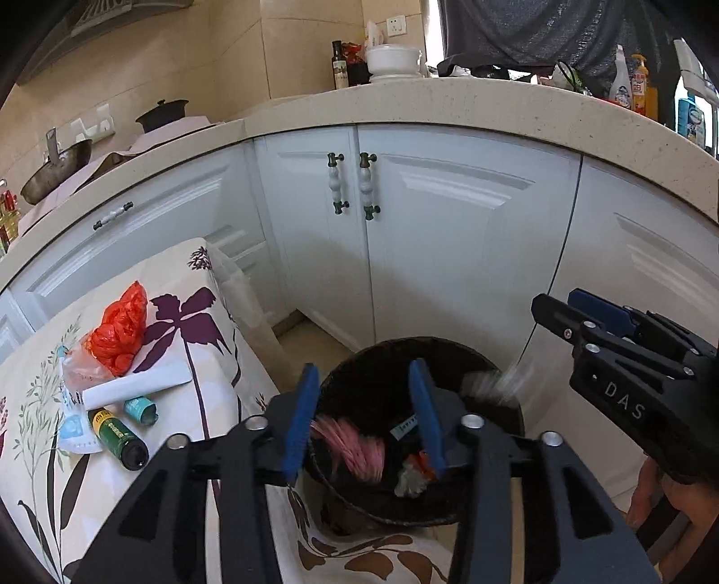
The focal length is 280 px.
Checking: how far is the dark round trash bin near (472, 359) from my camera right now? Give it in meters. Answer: 0.380
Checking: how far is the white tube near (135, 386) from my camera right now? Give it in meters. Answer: 0.136
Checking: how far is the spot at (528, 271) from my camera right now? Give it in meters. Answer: 0.322
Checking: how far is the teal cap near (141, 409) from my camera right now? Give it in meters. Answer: 0.127
